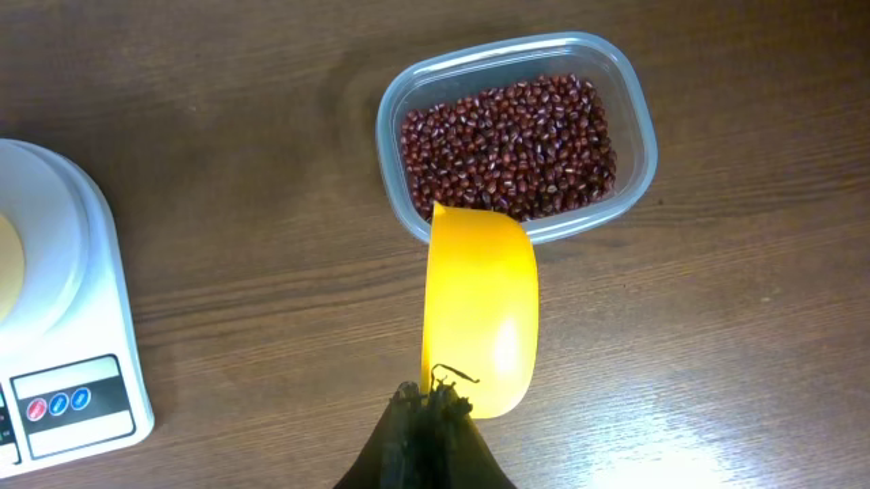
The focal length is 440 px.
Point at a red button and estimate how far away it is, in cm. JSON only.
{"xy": [37, 408], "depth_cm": 28.4}
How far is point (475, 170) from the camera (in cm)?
28.7
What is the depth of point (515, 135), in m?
0.29
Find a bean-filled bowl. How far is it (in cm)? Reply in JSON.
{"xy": [514, 135], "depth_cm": 29.0}
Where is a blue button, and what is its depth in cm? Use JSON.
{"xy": [79, 402], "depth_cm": 28.6}
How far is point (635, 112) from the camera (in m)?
0.26
